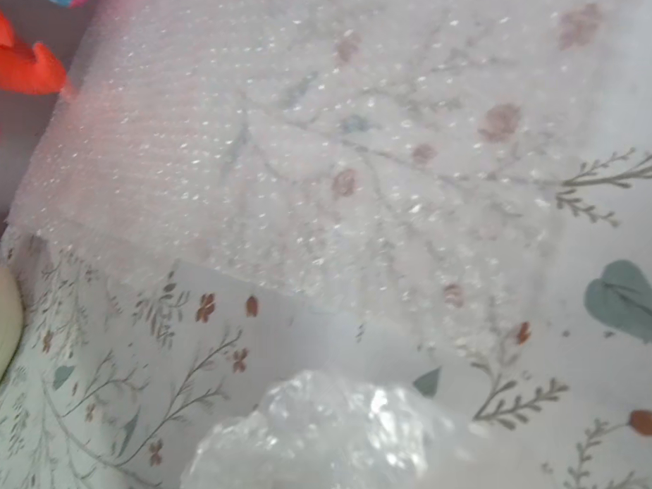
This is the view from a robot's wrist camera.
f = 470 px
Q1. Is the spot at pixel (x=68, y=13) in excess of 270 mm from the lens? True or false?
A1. True

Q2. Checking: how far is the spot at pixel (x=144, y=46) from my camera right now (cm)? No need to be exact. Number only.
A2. 43

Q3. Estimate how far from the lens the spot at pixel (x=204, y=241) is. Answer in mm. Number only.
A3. 290

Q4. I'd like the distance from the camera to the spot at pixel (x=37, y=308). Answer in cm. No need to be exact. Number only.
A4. 43

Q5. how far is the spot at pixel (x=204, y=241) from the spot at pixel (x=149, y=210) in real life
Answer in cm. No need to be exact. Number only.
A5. 7

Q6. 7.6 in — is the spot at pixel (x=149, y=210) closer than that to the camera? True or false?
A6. False

